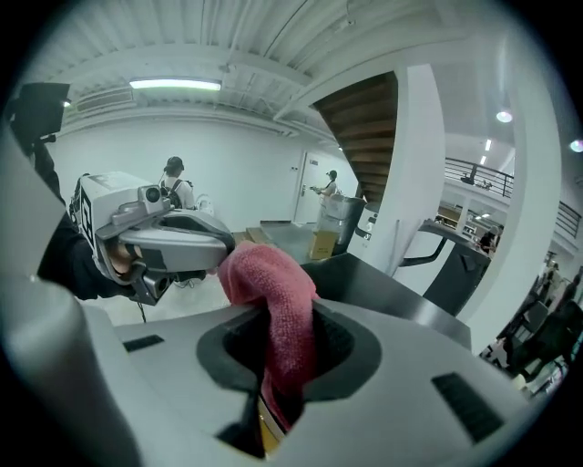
From the spot at pixel column 319, row 174, how far is the spot at pixel column 163, row 243 (feet)? No need to be exact.
Roughly 14 ft.
What distance separates the spot at pixel column 284, row 139 from the camera (feet)? No need to be exact.
Roughly 10 ft.
Could you estimate how far the spot at pixel column 270, row 240 is from the camera (feet)? No need to be exact.
Roughly 9 ft.
So how far is the spot at pixel column 270, row 240 from the spot at pixel column 404, row 279 (feet)? No need to be exact.
Roughly 8 ft.
Are the camera and the spot at pixel column 319, row 174 separated by more than 16 ft? Reply YES or NO.
NO.
Find the depth of the spot at pixel column 404, row 279. Report lengths in feet. No need to be exact.
Roughly 3 ft.
Does the spot at pixel column 217, row 168 lie beyond 6 ft of the camera? Reply YES or NO.
YES.
